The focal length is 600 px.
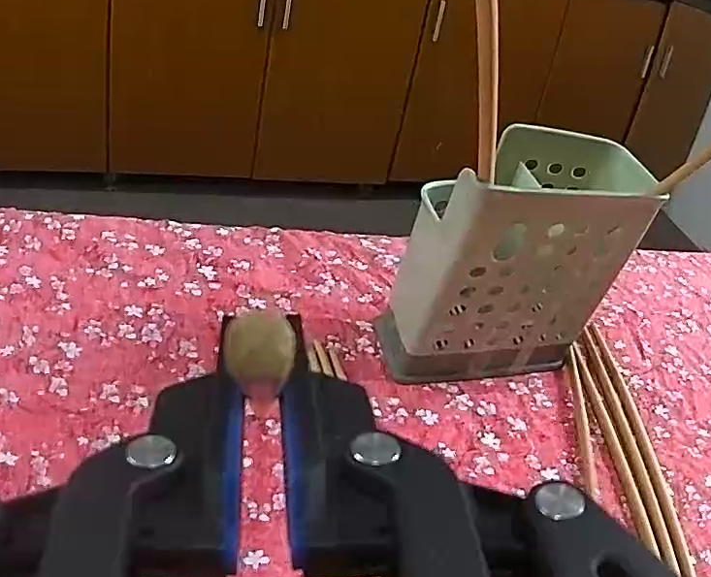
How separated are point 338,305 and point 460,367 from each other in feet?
0.296

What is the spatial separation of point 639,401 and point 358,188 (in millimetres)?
1390

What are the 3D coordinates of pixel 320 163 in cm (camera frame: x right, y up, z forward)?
(-9.1, 33.4, 156.9)

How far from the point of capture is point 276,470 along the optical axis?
0.291 m

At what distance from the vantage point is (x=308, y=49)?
1332mm

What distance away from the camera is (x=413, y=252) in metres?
0.333

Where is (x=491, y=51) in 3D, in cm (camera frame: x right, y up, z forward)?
(5.2, 8.4, 20.2)

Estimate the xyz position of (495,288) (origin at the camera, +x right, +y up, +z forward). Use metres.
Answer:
(0.076, -0.001, 0.318)

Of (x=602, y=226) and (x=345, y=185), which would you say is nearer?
(x=602, y=226)

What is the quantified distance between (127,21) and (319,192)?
2.368 ft

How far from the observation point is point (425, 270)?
321 mm

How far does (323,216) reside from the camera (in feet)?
5.194

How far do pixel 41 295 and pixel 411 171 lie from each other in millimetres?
1419

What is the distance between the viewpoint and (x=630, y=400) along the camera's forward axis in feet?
1.221

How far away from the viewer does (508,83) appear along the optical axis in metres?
1.531

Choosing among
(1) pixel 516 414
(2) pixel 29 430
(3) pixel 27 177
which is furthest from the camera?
(3) pixel 27 177

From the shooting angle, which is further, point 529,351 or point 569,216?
point 529,351

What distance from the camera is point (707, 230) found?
6.105ft

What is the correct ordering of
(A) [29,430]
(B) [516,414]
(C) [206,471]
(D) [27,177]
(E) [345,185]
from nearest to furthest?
(C) [206,471] → (A) [29,430] → (B) [516,414] → (D) [27,177] → (E) [345,185]

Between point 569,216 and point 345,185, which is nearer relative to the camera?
point 569,216

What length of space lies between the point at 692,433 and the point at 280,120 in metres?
1.277

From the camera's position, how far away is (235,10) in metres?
1.217

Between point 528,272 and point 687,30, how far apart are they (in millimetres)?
1746
